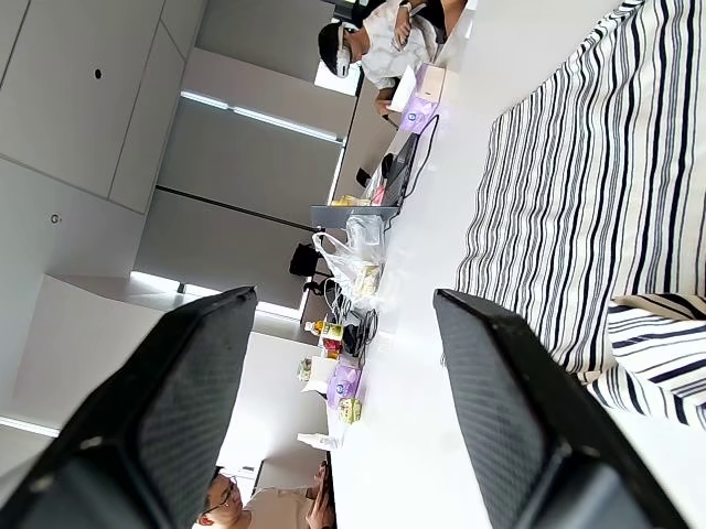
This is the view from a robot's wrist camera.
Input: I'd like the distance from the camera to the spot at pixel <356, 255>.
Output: I'd estimate 94.5 cm.
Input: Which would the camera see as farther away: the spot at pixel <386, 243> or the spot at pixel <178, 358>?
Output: The spot at pixel <386, 243> sits farther back.
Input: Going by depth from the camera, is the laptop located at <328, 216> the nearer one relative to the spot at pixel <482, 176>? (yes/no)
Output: No.
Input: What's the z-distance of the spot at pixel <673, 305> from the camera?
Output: I'd estimate 14.0 cm.
